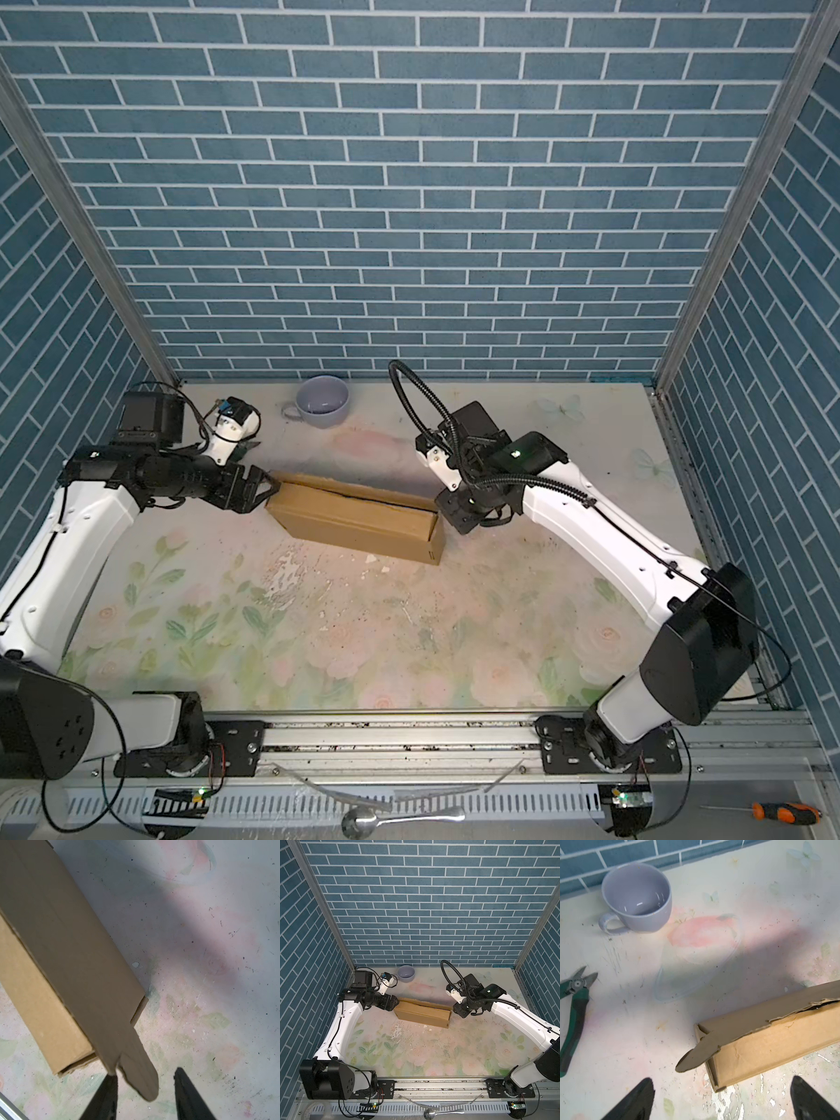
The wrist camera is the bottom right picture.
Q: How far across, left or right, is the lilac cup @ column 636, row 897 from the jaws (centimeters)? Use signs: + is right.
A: -17.2
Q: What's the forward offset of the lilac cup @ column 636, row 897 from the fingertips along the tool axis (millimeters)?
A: 321
